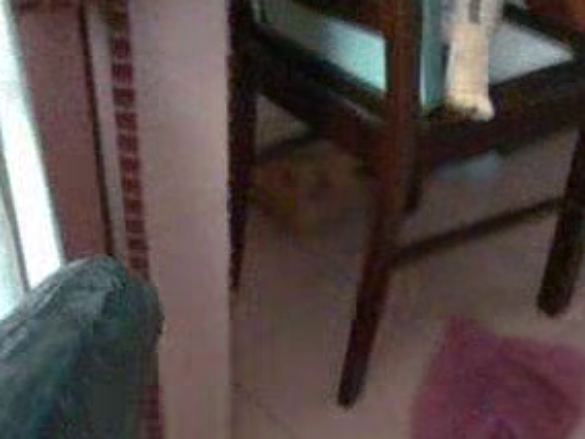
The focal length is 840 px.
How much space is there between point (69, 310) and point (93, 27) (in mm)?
550

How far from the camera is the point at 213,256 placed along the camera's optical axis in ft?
2.592

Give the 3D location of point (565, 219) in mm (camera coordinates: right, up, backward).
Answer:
(397, 1, -1183)

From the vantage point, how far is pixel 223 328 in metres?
0.851

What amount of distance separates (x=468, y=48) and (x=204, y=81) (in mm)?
338

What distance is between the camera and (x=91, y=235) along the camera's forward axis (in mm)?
716

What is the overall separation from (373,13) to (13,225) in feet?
1.446

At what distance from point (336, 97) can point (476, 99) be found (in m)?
0.159

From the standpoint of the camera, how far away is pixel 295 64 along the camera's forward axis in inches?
39.06

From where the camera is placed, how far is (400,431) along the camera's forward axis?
1.102m

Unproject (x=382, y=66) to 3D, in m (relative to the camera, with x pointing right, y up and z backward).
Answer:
(0.094, 0.160, -0.878)

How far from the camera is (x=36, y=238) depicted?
0.542 meters

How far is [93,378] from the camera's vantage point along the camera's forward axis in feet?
0.257

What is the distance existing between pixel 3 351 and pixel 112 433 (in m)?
0.015

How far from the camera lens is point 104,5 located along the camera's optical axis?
59.0 cm

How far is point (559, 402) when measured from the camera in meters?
1.154

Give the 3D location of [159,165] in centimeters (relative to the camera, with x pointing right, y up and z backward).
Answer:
(-10.9, 4.3, -69.5)
